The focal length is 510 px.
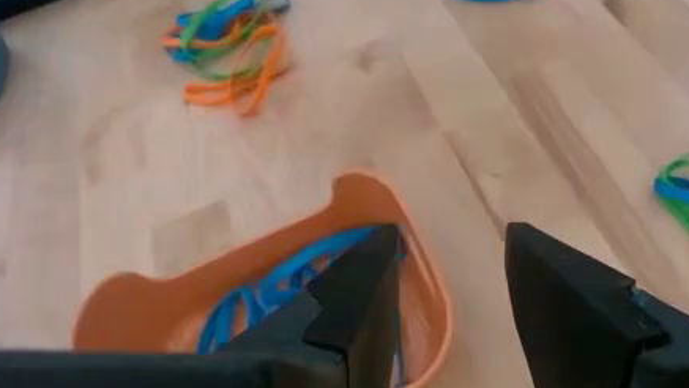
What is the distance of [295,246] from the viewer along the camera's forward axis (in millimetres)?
271

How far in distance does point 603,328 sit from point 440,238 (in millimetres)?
211

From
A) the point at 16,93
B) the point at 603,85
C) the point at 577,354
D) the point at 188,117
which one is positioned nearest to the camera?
the point at 577,354

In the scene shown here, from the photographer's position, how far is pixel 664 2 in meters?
0.309

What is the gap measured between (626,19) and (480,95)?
114mm

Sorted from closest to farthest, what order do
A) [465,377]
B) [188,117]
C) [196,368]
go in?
[196,368] → [465,377] → [188,117]

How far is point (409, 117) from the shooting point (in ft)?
1.049

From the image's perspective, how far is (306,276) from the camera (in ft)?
0.885

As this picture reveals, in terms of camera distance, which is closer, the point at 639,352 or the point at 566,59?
the point at 639,352

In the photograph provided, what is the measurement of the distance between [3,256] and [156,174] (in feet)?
0.343

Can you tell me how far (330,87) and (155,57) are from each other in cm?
15.4

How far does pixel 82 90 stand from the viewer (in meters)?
0.414

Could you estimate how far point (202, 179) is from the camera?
0.339 metres

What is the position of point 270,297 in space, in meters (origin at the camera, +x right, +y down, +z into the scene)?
(-0.036, 0.051, 0.265)

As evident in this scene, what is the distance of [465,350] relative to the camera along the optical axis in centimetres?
24.3

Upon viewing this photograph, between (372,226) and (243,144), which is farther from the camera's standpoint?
(243,144)

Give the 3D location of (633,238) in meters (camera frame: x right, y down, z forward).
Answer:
(0.147, 0.023, 0.245)

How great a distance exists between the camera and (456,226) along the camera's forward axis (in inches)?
10.85

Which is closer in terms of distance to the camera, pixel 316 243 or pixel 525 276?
pixel 525 276

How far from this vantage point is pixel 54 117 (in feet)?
1.333

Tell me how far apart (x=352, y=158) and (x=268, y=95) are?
8.6 centimetres

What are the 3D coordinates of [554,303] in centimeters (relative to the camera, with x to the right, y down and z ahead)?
(3.4, 1.8, 8.1)

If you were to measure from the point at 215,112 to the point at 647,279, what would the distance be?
28.8cm
